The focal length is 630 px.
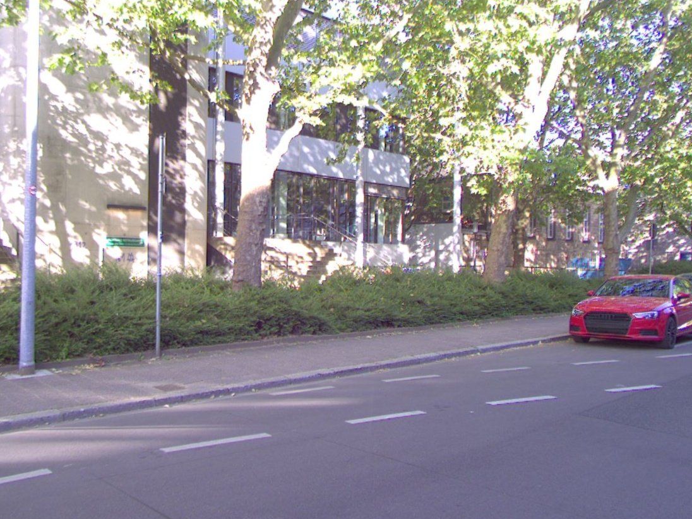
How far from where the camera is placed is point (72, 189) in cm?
1604

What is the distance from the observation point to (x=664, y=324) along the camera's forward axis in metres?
13.0

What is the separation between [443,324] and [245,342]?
19.2ft

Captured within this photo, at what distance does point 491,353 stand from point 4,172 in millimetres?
12608

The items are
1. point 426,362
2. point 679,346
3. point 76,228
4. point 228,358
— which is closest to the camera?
point 228,358

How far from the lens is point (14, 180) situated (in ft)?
50.1

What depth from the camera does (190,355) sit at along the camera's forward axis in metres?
9.18

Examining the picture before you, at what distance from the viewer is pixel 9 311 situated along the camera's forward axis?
794 cm

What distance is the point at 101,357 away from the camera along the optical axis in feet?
27.2

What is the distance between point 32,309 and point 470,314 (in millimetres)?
10882

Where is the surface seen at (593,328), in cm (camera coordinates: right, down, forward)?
(486, 133, 1353)

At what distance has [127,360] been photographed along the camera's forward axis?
8557mm

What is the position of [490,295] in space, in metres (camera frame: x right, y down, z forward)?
(3.56, 0.86, 16.68)

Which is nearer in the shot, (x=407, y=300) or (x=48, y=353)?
(x=48, y=353)

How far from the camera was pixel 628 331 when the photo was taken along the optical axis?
13.1 m

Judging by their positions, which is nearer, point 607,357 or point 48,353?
point 48,353

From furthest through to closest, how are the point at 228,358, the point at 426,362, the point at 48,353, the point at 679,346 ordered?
the point at 679,346, the point at 426,362, the point at 228,358, the point at 48,353

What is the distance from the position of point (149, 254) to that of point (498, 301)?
9749mm

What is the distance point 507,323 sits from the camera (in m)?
15.7

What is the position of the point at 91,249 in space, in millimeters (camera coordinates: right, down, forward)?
(-7021, -274, 16511)

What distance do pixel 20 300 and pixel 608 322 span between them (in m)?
10.9

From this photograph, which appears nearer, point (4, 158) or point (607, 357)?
point (607, 357)

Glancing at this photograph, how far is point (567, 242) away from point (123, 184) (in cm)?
4716
